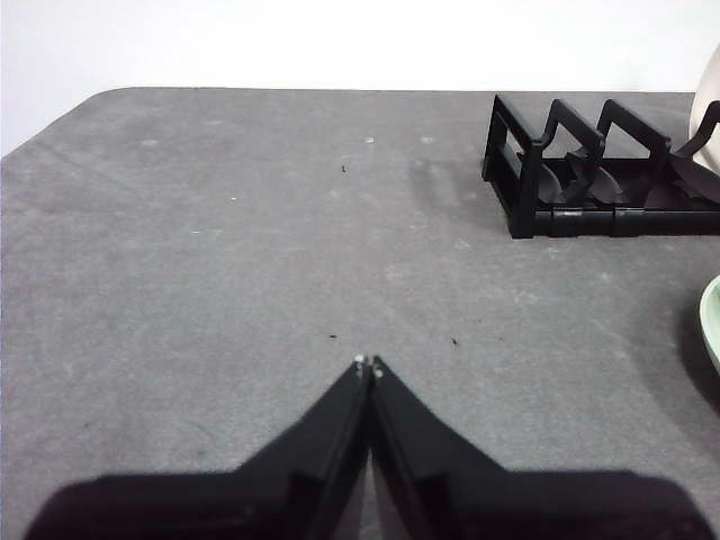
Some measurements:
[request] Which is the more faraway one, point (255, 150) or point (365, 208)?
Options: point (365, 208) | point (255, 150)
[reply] point (255, 150)
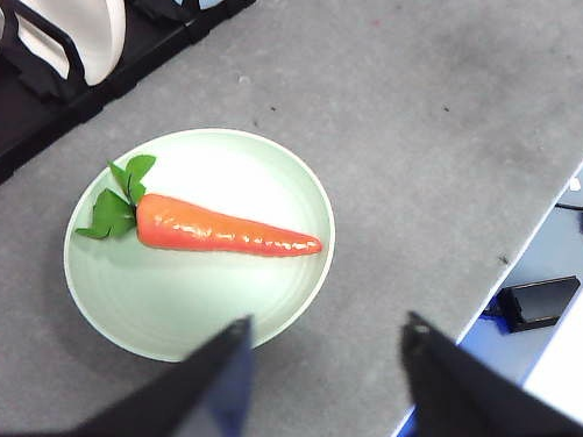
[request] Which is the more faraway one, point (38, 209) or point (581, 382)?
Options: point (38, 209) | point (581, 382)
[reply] point (38, 209)
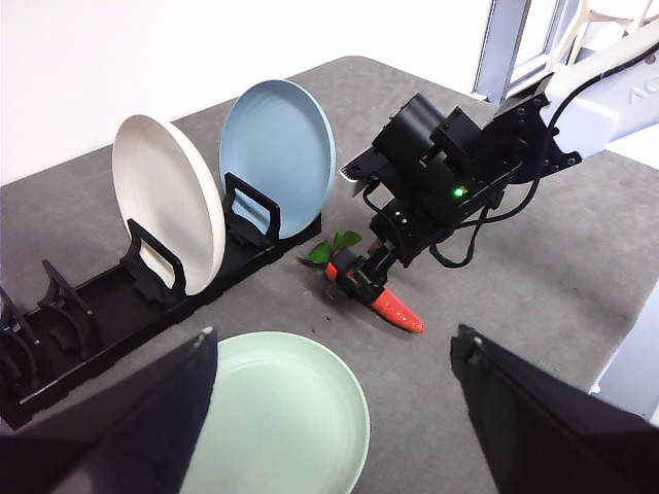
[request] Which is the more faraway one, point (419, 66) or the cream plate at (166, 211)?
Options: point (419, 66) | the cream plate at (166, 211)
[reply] point (419, 66)
